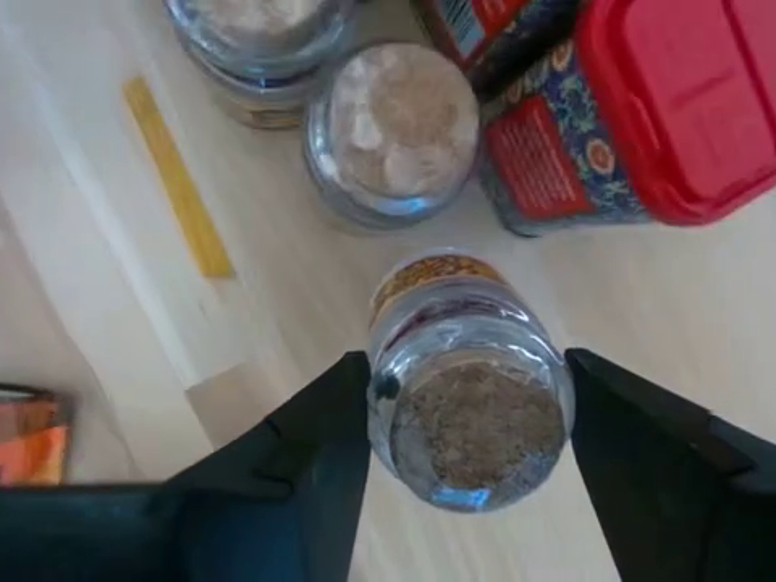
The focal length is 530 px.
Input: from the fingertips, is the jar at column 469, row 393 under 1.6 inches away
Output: yes
